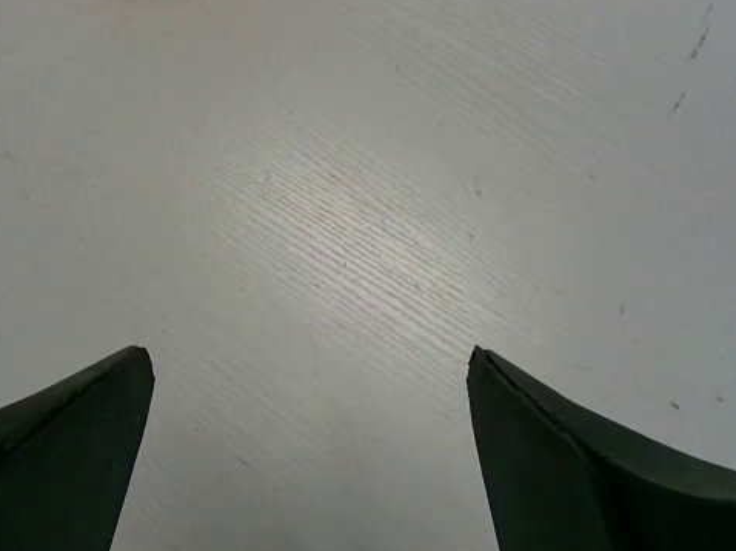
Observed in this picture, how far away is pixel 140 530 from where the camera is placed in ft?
0.916

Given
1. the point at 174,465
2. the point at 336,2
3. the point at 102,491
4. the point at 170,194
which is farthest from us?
the point at 336,2

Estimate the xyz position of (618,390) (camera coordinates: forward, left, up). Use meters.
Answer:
(0.297, -0.121, -0.056)

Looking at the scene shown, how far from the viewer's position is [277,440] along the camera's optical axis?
28.8 cm

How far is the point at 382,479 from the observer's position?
28.6 centimetres

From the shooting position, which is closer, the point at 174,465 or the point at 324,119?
the point at 174,465

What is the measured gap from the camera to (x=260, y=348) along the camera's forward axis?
29.6 centimetres

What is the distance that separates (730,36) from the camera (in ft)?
1.085

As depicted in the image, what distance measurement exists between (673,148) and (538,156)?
2.75 inches

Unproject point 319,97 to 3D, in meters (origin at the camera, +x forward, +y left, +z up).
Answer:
(0.319, 0.026, 0.093)

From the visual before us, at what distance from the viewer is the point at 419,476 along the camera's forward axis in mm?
287

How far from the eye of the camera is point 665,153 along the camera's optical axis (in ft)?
1.045

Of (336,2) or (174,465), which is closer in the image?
(174,465)

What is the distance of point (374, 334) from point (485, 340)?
2.15 inches

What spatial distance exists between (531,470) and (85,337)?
0.256 meters

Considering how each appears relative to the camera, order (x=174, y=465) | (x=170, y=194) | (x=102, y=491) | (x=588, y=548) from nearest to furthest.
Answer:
(x=588, y=548), (x=102, y=491), (x=174, y=465), (x=170, y=194)

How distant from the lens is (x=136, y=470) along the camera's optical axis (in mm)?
284

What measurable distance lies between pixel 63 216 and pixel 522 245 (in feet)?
0.774

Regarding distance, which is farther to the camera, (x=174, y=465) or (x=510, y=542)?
(x=174, y=465)

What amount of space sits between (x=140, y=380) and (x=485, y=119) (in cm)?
23.8

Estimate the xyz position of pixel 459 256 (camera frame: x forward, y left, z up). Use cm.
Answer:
(30.6, -4.6, 0.9)

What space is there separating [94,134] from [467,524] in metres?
0.273

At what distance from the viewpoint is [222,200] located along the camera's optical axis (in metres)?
0.308
